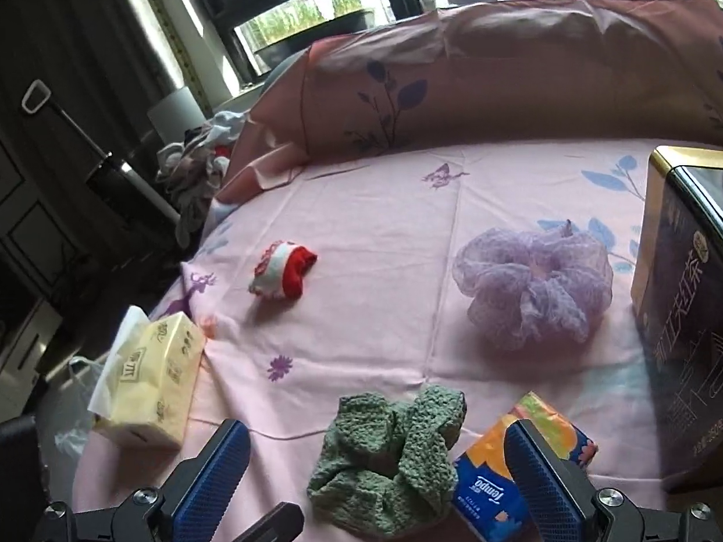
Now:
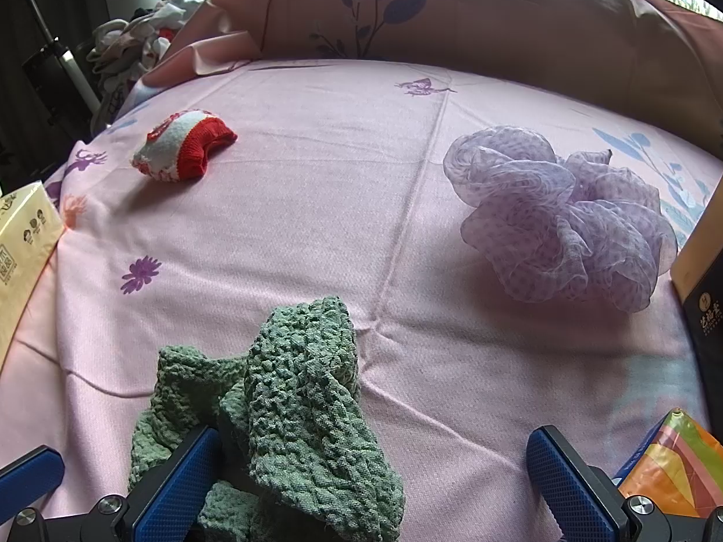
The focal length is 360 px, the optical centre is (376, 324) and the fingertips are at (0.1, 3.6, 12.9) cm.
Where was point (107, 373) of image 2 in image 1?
[273, 427]
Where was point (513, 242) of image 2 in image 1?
[496, 318]
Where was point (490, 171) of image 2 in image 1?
[476, 278]
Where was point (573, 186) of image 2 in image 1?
[530, 271]
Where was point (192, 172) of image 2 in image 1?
[294, 292]
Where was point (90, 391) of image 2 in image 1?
[265, 439]
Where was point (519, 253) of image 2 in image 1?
[499, 324]
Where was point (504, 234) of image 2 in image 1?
[490, 314]
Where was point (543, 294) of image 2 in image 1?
[516, 346]
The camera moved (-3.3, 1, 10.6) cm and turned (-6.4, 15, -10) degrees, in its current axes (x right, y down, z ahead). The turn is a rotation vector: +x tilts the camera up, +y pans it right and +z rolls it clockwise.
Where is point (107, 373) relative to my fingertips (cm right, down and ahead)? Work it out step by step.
Match in image 1: (273, 427)
Lens distortion: too large to triangulate
Depth ≈ 12.0 cm
Right of the camera ≈ -11.4 cm
Down from the camera ≈ 2.0 cm
From the fingertips = (right, down, depth) - fingertips = (-11.4, 2.0, 12.0) - (0.1, 3.6, 12.9) = (-11.5, -1.6, -0.9) cm
Between the fingers? no
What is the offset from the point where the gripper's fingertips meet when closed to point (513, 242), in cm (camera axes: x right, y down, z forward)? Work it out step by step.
Match in image 1: (496, 318)
Lens distortion: small
With the camera's turn undone = (496, 318) rotated by (6.4, -15, 10) degrees = (401, 291)
Disparity in x = 401 - 513 = -112 px
Pixels from centre = 401 - 376 = 25 px
Depth = (focal length * move right - pixels from centre * move ahead) / disparity = (360 * (-3.3) - 25 * 10.6) / (-112) = (-1188 - 265) / (-112) = -1453 / (-112) = 13.0 cm
Right of the camera ≈ 5.3 cm
Down from the camera ≈ -3.2 cm
From the fingertips = (right, down, depth) - fingertips = (5.3, -3.2, 13.0) - (0.1, 3.6, 12.9) = (5.2, -6.8, 0.1) cm
Between the fingers? no
